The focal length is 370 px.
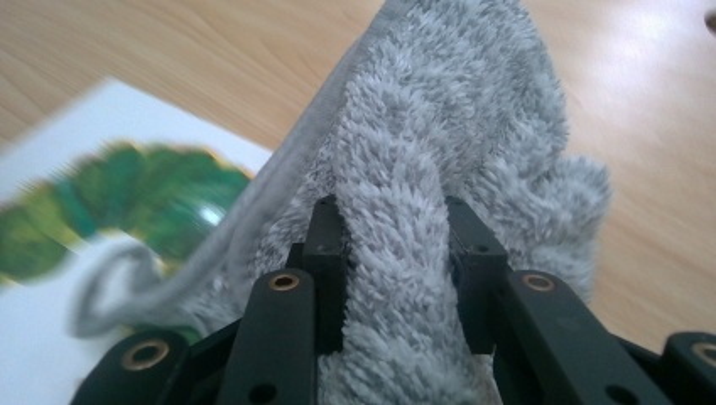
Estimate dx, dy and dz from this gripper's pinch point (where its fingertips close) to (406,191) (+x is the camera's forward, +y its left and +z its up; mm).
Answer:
(-26, -3, 11)

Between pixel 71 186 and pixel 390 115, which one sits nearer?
pixel 390 115

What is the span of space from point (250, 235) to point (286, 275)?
0.043 metres

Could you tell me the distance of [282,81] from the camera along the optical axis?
204 mm

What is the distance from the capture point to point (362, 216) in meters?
0.084

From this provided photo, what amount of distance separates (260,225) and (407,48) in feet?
0.219

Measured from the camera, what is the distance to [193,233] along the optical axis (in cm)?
13.3

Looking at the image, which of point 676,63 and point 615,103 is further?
point 676,63

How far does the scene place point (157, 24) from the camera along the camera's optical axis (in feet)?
0.781

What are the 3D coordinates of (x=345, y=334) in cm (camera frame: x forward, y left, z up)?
(7.5, 0.2, -2.7)

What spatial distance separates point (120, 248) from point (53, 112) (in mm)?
117

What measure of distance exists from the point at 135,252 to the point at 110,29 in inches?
7.34

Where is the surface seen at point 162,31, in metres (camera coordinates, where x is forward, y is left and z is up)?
(0.233, 0.124, 0.110)

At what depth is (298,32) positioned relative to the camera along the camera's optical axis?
0.231 metres

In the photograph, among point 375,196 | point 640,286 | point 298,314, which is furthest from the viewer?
point 640,286

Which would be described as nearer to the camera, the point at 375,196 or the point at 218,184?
the point at 375,196

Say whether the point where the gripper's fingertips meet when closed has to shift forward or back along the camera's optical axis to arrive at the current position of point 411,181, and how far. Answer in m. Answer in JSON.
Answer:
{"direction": "back", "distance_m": 0.025}

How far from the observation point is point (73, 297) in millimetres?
119

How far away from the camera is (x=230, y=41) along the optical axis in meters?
0.226

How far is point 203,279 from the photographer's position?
0.364 feet

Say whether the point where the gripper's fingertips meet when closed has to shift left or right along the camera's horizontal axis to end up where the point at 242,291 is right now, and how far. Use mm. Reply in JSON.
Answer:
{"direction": "left", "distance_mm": 42}

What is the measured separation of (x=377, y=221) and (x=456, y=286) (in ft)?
0.072

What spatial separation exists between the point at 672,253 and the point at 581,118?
77mm

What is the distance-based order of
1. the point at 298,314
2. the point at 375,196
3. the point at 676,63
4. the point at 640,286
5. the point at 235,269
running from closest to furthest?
the point at 298,314, the point at 375,196, the point at 235,269, the point at 640,286, the point at 676,63

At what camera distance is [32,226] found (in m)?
0.133

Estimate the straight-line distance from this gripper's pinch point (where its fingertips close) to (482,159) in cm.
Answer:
3.7

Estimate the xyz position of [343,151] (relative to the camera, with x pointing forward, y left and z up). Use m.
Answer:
(0.092, 0.003, 0.013)
